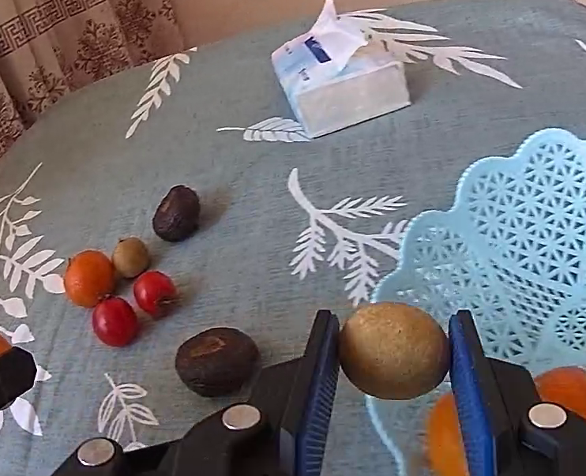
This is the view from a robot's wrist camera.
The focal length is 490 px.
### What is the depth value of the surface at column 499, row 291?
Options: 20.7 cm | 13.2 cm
20.7 cm

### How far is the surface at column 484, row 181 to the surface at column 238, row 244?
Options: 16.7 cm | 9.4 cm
16.7 cm

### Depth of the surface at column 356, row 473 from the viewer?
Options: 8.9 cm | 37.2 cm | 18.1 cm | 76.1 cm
18.1 cm

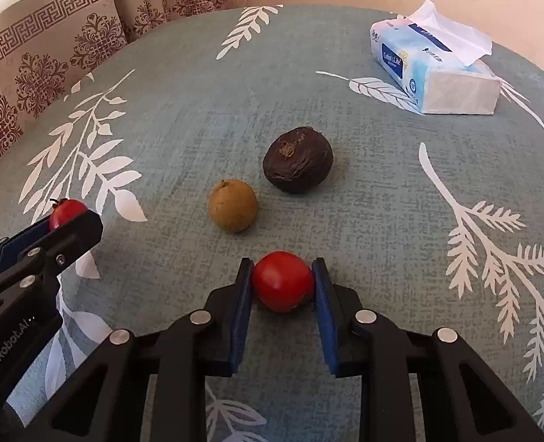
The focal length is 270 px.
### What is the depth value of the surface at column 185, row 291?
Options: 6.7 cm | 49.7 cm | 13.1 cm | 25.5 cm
13.1 cm

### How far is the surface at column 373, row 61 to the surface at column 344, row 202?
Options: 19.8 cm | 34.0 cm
19.8 cm

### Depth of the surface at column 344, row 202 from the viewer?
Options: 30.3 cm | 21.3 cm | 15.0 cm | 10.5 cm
15.0 cm

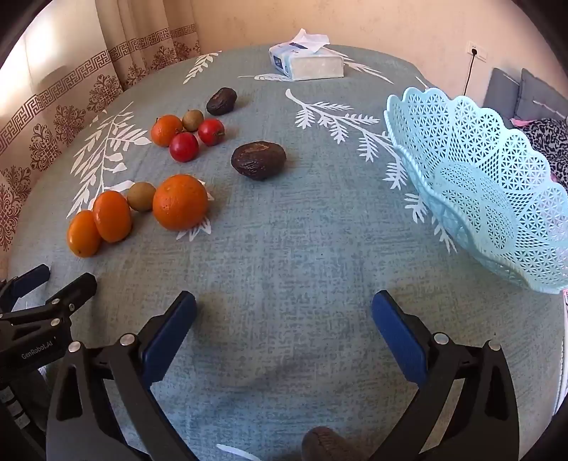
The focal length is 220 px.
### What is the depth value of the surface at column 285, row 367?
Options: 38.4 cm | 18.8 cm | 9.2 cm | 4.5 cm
9.2 cm

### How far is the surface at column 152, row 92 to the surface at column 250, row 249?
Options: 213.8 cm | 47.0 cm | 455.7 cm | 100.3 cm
47.0 cm

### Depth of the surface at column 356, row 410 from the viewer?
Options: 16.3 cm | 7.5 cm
7.5 cm

